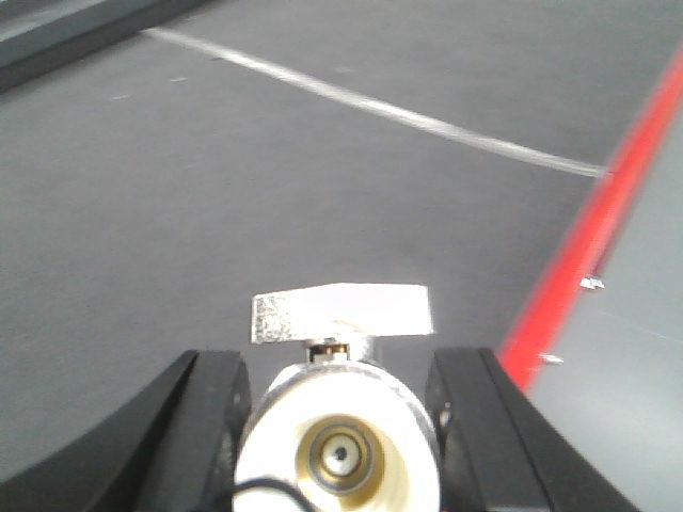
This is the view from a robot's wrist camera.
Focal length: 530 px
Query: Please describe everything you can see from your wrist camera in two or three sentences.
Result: Two dark gripper fingers come in from the bottom of the view, with a shiny metal fitting between them that has a round opening and a flat lever on top. Behind it is a wide dark grey surface crossed by a pale line. A bright red strip runs along the right side, with a smooth grey area beyond it.
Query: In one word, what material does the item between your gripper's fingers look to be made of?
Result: Metal
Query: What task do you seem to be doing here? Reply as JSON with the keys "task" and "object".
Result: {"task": "picking up or placing an item on a dark grey surface", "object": "metal valve-like fitting with a flat handle"}
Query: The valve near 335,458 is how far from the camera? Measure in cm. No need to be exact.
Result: 12 cm
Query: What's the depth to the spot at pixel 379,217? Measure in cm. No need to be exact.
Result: 64 cm
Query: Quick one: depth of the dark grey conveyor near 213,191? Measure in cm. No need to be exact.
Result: 69 cm
